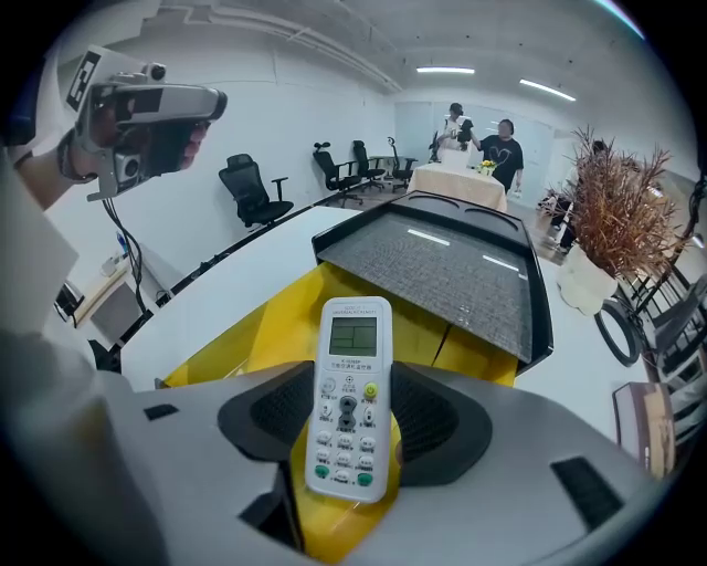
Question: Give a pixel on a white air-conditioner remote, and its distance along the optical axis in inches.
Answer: (356, 366), 4 inches

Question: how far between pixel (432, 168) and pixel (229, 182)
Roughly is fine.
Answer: The distance is about 88 inches.

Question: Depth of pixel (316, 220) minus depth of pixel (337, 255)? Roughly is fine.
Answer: Close to 10 inches.

